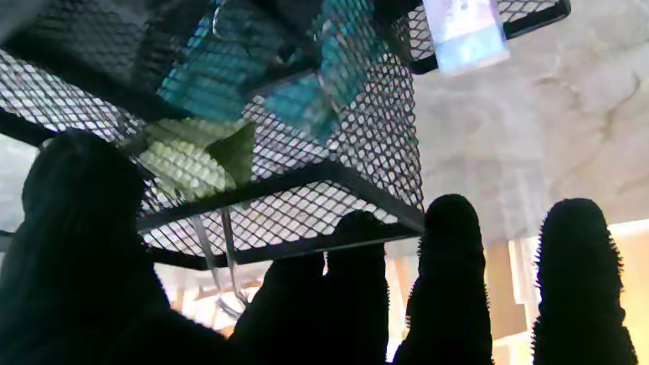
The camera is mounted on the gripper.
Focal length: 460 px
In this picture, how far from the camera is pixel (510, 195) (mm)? 362 mm or so.
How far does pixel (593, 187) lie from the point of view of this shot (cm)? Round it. About 35 cm from the camera.
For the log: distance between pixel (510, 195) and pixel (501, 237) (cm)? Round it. Best guess: 12 cm.
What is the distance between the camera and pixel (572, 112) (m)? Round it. About 0.25 m.
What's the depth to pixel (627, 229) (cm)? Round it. About 42 cm from the camera.
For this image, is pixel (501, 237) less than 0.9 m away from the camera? Yes.
